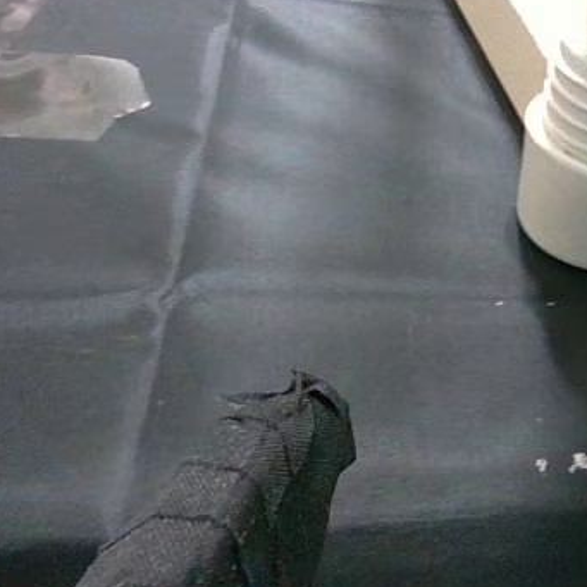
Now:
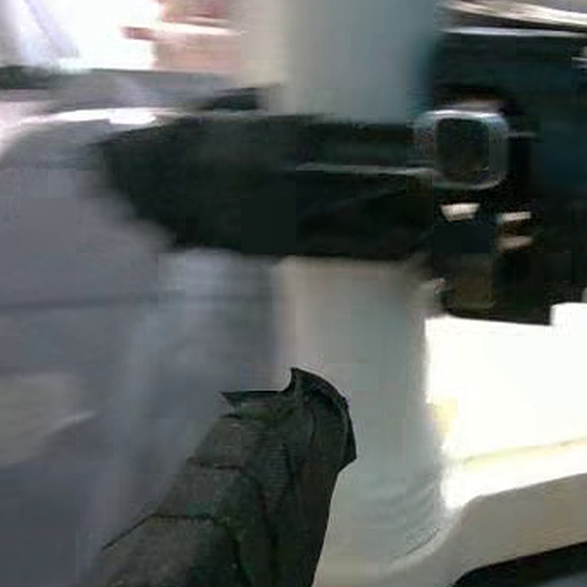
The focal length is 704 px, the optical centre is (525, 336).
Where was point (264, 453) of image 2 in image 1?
on the gripper
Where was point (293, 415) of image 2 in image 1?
on the gripper
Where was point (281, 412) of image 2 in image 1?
on the gripper
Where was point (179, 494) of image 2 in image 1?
on the gripper
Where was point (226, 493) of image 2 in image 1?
on the gripper
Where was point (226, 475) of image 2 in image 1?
on the gripper
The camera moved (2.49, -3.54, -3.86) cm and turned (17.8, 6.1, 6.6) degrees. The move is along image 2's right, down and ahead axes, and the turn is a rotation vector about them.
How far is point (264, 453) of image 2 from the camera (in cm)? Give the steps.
Match in image 1: it moves with the camera, so can't triangulate
Depth ≈ 7.8 cm
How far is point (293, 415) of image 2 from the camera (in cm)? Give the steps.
Match in image 1: it moves with the camera, so can't triangulate
Depth ≈ 8.6 cm
